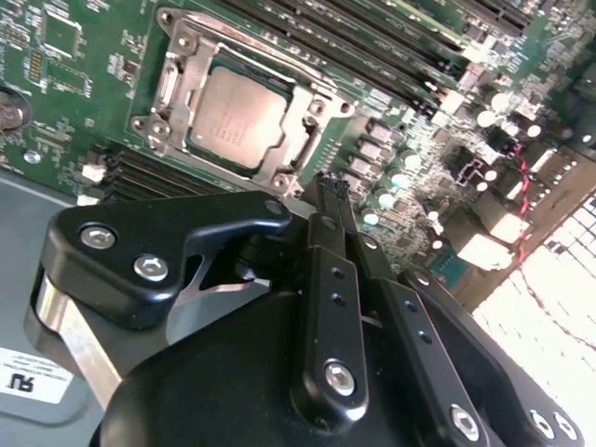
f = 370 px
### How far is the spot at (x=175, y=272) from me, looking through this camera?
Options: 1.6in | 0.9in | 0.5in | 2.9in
2.9in

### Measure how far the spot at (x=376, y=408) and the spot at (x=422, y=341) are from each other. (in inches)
0.8in

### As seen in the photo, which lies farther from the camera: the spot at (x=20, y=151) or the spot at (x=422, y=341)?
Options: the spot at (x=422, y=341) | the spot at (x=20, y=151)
the spot at (x=20, y=151)

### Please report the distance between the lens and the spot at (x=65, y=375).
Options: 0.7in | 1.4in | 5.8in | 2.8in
5.8in

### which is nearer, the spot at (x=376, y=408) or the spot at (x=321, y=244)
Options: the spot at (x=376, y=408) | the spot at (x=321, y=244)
the spot at (x=376, y=408)

